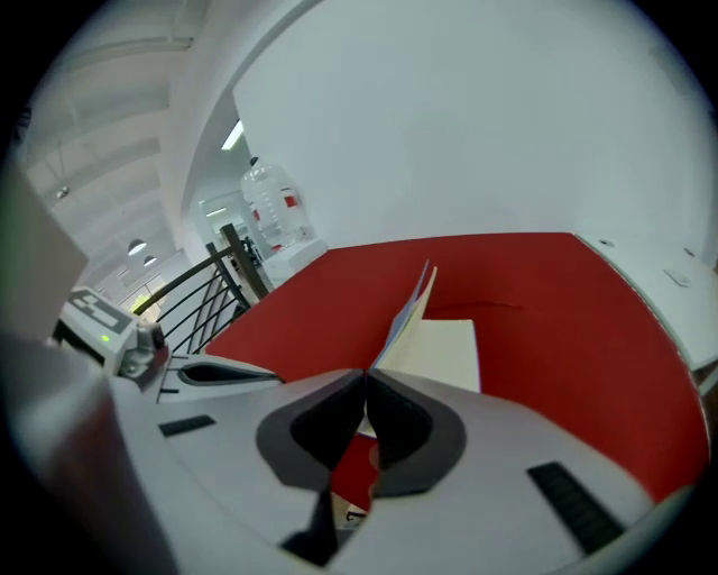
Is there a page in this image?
Yes
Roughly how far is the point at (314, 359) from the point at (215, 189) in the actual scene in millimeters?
5217 mm
